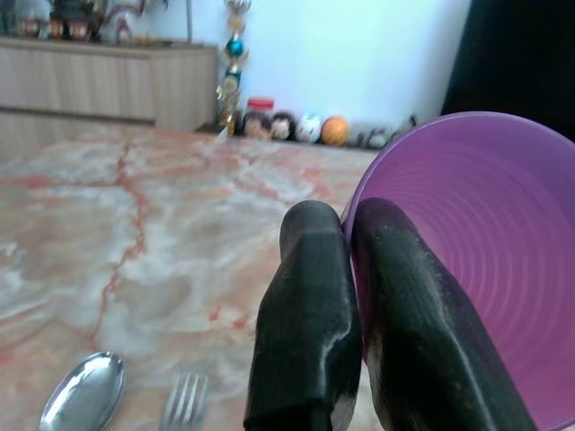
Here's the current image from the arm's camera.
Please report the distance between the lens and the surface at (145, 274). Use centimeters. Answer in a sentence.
In camera coordinates, the surface at (145, 274) has a depth of 35.8 centimeters.
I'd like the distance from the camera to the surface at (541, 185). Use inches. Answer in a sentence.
The surface at (541, 185) appears at a camera distance of 4.4 inches.
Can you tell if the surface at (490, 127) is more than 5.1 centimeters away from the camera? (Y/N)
Y
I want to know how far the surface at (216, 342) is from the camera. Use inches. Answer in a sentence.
Looking through the camera, the surface at (216, 342) is about 11.3 inches away.
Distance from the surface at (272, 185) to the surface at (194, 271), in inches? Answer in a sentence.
The actual distance between the surface at (194, 271) and the surface at (272, 185) is close to 10.2 inches.
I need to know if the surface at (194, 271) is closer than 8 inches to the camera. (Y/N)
N
